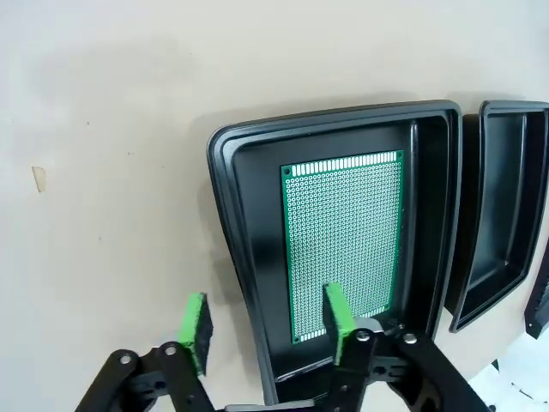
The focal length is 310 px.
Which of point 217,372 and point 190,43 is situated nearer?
point 190,43

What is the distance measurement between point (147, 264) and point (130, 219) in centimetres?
2.5

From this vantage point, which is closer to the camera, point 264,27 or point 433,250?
point 264,27

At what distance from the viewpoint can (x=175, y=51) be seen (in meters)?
0.119

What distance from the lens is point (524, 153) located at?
0.225m

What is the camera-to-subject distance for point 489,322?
31.1cm

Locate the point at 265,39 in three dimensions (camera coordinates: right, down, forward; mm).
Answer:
(-4, -79, 130)

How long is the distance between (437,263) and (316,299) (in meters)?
0.086

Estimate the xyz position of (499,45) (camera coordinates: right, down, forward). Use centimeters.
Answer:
(18.7, -13.7, 18.1)

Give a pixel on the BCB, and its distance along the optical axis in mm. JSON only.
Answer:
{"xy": [343, 241], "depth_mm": 179}

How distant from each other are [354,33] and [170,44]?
0.308ft

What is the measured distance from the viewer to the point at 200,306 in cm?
12.4

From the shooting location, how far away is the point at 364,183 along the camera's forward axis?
0.559 ft

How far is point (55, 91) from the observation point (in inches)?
4.14

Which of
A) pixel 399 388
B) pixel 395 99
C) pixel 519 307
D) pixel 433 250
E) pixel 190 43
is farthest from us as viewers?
pixel 519 307

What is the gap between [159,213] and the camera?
0.459 feet

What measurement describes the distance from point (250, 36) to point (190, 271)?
0.392 ft

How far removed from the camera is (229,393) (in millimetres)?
193
